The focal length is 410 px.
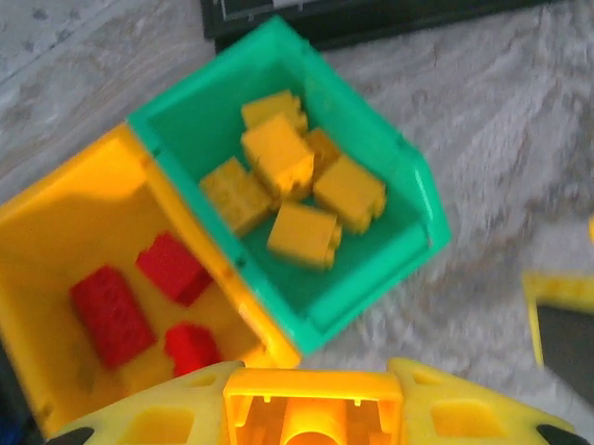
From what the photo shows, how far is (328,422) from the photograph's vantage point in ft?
0.25

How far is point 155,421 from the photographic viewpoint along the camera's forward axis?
7.1cm

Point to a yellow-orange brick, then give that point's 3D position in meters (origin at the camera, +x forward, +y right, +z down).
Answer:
(313, 444), at (0.082, 0.003, 0.046)

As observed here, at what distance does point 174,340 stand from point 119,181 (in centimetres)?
11.7

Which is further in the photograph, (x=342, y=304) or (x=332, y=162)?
(x=332, y=162)

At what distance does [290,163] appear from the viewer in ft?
0.85

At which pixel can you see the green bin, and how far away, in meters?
(424, 205), 0.242 meters

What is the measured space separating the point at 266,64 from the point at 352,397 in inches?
10.13

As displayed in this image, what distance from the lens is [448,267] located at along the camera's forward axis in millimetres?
284

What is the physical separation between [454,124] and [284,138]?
14.4 cm

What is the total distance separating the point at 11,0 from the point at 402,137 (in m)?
0.36

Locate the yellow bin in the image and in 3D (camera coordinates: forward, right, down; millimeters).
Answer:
(81, 220), at (287, -151, -1)

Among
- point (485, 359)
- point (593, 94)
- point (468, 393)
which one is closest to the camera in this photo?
point (468, 393)

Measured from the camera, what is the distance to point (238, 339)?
280 mm

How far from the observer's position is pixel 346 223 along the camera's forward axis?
0.28 meters

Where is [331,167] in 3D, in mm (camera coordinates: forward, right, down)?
(281, 24, -37)

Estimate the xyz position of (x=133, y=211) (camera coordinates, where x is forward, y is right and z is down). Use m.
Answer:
(0.314, -0.125, -0.008)

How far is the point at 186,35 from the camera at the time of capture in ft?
1.24

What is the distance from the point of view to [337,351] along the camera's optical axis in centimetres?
27.5
